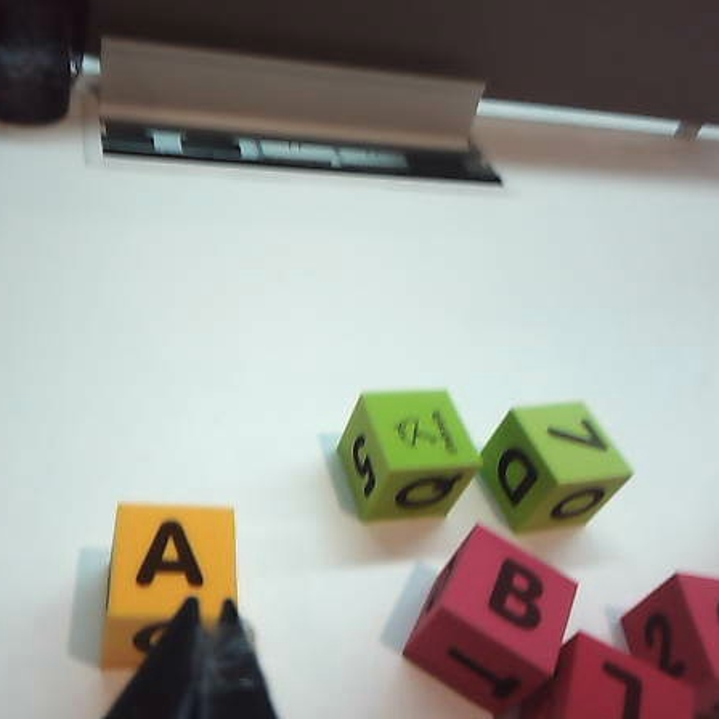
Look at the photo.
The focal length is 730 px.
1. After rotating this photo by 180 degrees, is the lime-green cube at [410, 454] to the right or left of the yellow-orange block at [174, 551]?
left
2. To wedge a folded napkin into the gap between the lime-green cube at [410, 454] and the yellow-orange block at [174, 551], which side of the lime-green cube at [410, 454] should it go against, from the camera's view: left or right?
left
